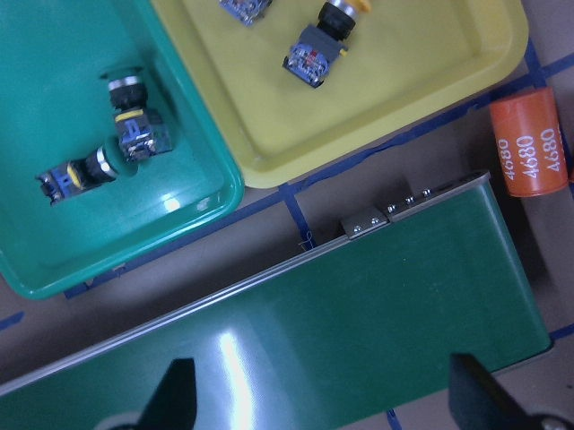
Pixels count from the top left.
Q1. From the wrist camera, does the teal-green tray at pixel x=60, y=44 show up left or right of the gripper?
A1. left

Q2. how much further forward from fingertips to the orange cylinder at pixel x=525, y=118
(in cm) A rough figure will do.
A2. Around 18cm forward.

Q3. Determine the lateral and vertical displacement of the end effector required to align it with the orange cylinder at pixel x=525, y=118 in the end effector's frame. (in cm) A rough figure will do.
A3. Move the gripper 17cm right and 11cm up.

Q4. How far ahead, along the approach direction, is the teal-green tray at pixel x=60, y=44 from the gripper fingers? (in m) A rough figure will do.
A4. The teal-green tray at pixel x=60, y=44 is 0.22m ahead.

